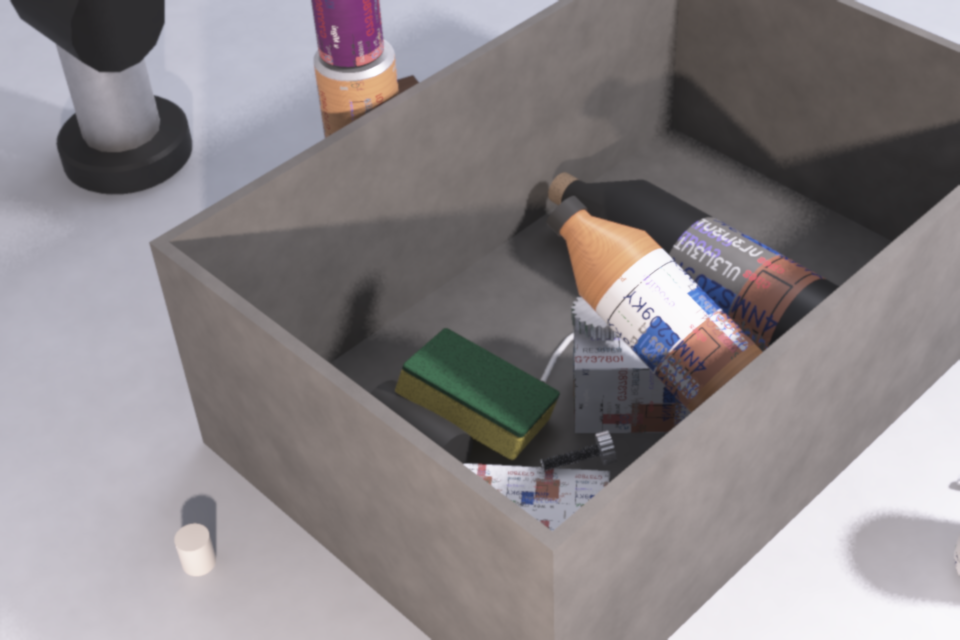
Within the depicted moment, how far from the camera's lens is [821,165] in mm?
1337

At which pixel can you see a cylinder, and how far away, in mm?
[195, 549], 1067 mm

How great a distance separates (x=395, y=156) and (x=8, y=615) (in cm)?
46.5

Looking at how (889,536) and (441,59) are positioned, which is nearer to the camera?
(889,536)

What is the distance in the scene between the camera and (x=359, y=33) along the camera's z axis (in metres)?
1.112

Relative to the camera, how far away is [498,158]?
4.175 ft

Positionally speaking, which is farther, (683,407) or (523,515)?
(683,407)

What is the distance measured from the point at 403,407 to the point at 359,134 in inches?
8.63

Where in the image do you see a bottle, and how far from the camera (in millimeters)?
(653, 305), 1024 millimeters

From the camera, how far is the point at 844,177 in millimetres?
1323

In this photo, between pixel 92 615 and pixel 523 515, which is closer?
pixel 523 515

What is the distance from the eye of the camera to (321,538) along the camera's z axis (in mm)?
1096

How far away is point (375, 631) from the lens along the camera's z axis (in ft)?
3.426

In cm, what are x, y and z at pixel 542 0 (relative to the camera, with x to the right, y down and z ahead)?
(7.2, -37.0, 165.3)

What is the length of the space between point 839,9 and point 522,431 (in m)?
0.463

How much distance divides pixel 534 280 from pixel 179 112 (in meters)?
0.430

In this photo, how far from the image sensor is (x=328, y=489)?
1029 mm

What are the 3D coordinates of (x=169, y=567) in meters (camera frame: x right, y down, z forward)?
(-0.238, 0.190, 1.094)

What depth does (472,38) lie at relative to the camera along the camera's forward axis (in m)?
1.602
